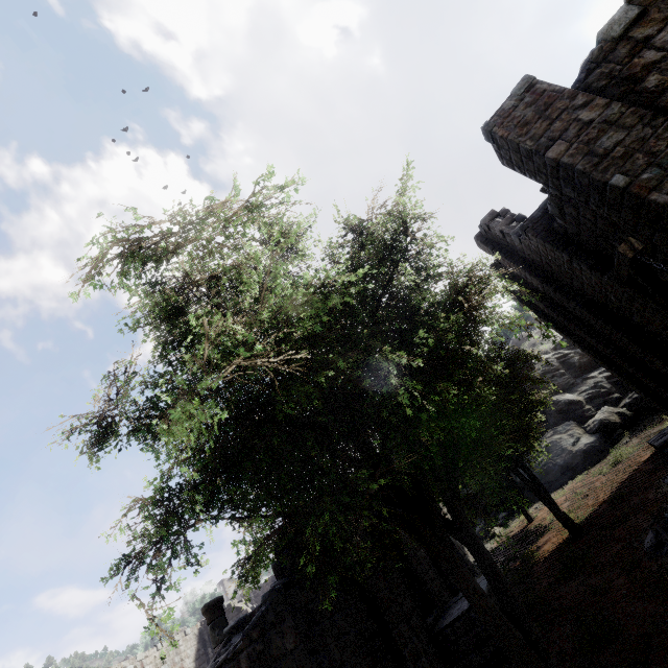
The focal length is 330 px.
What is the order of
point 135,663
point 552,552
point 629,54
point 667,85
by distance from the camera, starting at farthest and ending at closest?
point 135,663 → point 552,552 → point 629,54 → point 667,85

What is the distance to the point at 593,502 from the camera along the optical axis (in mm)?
17578

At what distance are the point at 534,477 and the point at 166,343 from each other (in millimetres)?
18801

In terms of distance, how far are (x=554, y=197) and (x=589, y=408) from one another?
91.7 feet

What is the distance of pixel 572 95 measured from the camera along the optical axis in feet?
22.0

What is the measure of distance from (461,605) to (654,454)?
551 inches

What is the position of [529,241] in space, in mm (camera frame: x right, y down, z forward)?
(7050, -3327, 12031)

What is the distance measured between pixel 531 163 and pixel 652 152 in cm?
212

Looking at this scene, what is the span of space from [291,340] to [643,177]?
6.64 metres

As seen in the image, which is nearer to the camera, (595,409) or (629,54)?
(629,54)

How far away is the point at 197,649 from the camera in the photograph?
80.7 feet

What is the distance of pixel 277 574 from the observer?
8.38m

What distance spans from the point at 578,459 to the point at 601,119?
27.6 m

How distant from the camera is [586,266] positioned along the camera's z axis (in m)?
10.2

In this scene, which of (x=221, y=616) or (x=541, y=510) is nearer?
(x=221, y=616)

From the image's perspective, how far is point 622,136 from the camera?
19.9 feet

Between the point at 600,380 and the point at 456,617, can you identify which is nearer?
the point at 456,617

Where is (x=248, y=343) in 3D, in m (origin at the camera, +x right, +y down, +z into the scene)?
(-1.09, 0.13, 4.29)

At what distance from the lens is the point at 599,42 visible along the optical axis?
6969 millimetres

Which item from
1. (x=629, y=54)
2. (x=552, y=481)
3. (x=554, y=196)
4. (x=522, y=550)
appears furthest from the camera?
(x=552, y=481)

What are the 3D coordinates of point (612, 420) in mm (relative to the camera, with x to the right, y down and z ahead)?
(21744, 6731, 26109)

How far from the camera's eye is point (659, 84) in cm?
613

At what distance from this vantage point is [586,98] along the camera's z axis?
655cm
